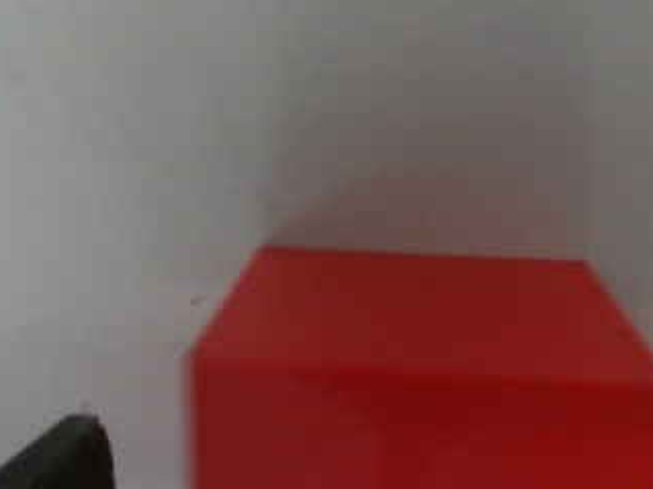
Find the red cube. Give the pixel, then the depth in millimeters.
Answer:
(430, 426), 103 millimeters

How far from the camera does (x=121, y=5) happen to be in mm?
133

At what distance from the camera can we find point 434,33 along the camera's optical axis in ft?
0.43

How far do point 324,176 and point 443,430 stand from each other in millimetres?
49

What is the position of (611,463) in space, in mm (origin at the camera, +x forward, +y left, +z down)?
(105, -32, 25)

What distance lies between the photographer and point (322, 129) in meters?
0.14

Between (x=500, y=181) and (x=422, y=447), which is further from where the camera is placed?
(x=500, y=181)

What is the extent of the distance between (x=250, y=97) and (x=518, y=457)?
0.07 meters

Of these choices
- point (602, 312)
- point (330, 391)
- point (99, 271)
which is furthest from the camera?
point (99, 271)

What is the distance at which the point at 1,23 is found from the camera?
0.14 metres

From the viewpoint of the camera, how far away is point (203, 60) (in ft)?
0.44

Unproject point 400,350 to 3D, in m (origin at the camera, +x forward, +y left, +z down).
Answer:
(0.107, -0.009, 0.012)

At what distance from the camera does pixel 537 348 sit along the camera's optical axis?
0.11 m

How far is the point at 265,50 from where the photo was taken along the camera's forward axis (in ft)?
0.44

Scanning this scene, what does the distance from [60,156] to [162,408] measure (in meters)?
0.04

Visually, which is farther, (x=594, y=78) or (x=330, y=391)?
(x=594, y=78)

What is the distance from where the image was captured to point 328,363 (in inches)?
4.08

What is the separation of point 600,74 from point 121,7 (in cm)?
6.9
